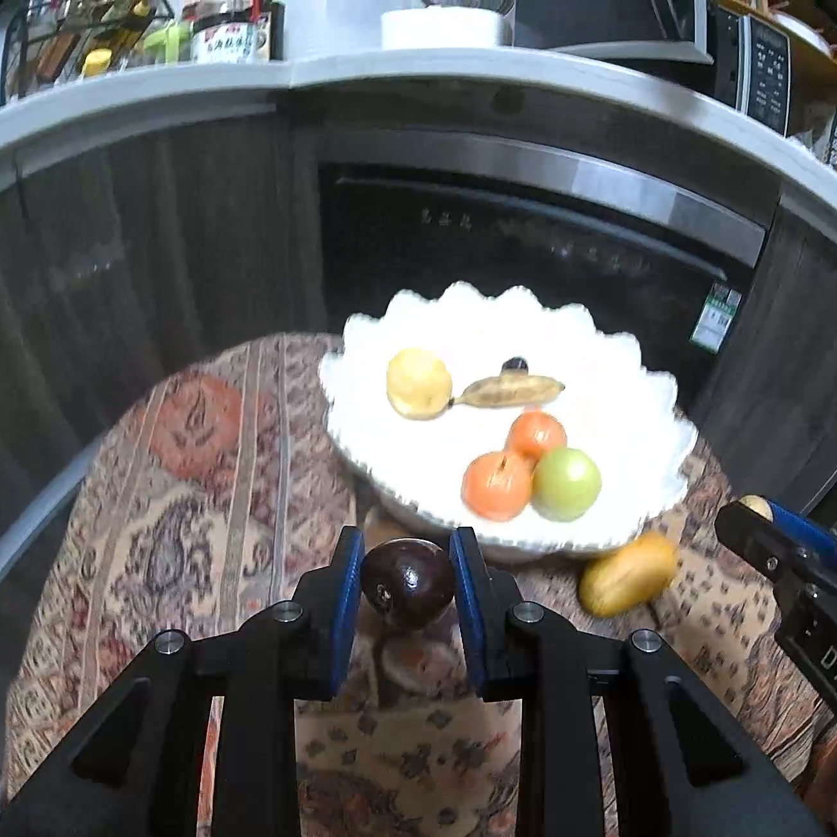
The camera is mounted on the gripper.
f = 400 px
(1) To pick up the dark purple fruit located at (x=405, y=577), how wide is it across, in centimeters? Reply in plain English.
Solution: Approximately 2.8cm.
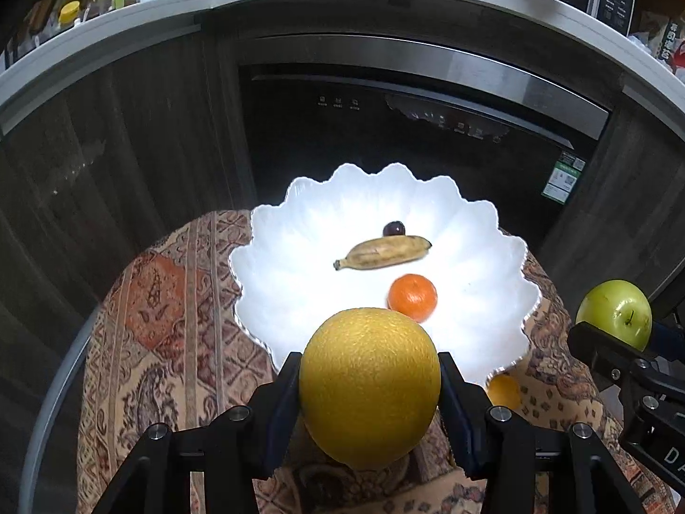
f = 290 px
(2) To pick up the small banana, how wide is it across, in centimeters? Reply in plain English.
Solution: Approximately 3.1cm.
